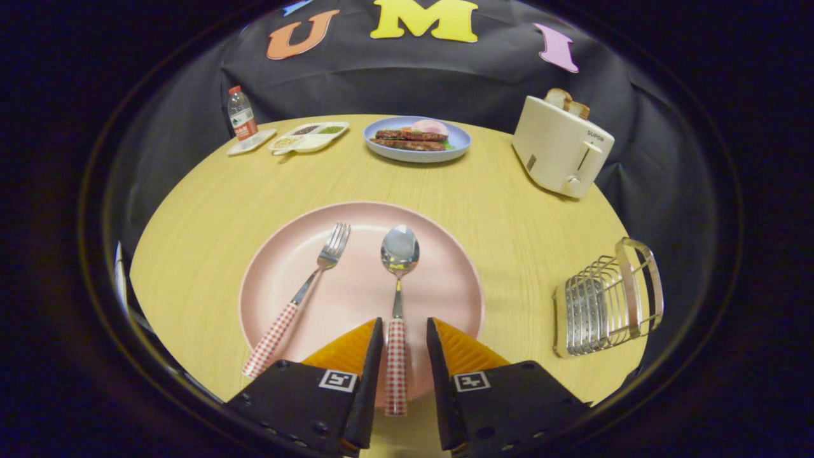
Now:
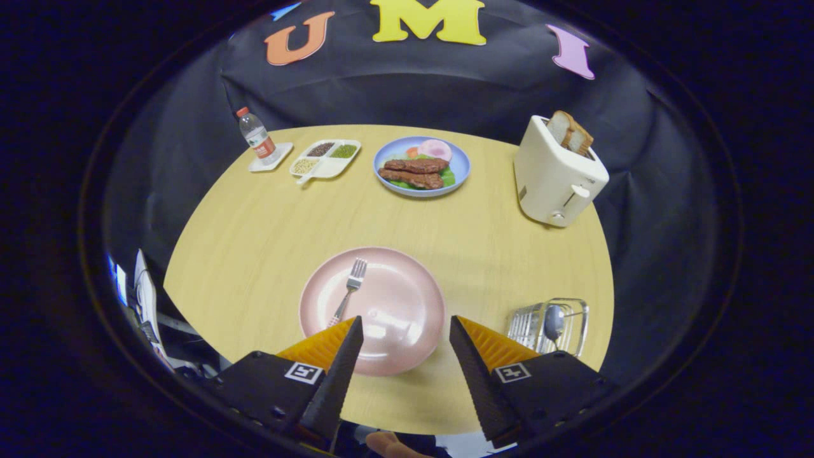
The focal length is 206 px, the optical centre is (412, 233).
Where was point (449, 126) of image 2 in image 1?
[443, 117]
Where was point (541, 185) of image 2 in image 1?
[550, 151]
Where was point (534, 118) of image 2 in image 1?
[529, 97]
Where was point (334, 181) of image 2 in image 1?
[316, 154]
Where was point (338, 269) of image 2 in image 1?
[309, 234]
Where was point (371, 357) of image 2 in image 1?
hidden
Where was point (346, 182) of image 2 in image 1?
[331, 154]
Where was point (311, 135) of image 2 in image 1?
[297, 123]
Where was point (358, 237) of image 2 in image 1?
[341, 202]
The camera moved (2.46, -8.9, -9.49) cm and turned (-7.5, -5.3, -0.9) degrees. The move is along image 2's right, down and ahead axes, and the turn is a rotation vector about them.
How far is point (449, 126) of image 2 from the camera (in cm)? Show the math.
Match in image 1: (443, 117)
Lens distortion: too large to triangulate
Depth by eye ≈ 60.5 cm
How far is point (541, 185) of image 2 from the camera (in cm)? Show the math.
Match in image 1: (550, 151)
Lens distortion: too large to triangulate
Depth by eye ≈ 29.2 cm
